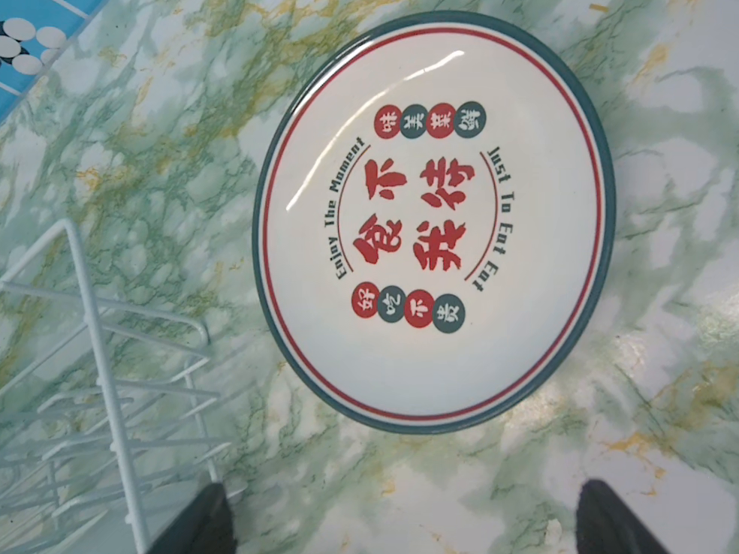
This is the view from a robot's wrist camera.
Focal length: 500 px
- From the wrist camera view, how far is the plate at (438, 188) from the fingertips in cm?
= 18.4
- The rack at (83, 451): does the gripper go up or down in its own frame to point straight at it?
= down
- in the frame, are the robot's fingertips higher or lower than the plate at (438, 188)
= lower
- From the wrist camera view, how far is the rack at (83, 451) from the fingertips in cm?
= 38.2
